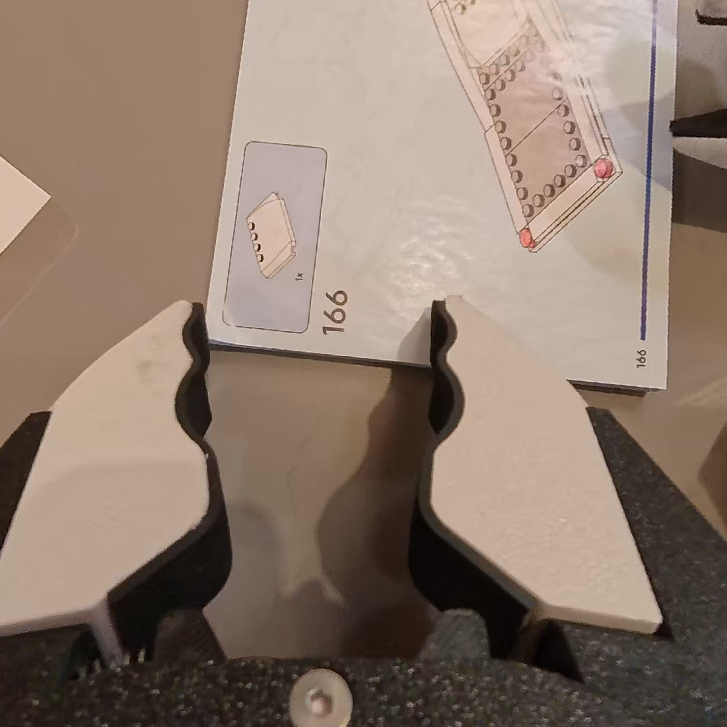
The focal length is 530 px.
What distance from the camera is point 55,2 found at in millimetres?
152

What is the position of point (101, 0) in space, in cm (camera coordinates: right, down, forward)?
(-8.1, -11.2, 15.3)

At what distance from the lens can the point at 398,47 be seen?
0.155 m

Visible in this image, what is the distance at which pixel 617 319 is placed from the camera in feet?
0.502

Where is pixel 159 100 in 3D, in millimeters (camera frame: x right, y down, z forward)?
(-62, -80, 152)

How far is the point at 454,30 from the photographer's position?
157 mm

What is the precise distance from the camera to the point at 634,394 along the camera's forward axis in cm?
15.7

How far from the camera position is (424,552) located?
0.250 feet

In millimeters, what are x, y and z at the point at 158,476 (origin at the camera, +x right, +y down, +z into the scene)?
(-30, 16, 76)

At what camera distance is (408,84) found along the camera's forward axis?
155mm

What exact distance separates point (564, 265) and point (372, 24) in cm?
9.1

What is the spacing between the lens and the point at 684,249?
161mm

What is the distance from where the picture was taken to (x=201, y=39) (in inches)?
6.08
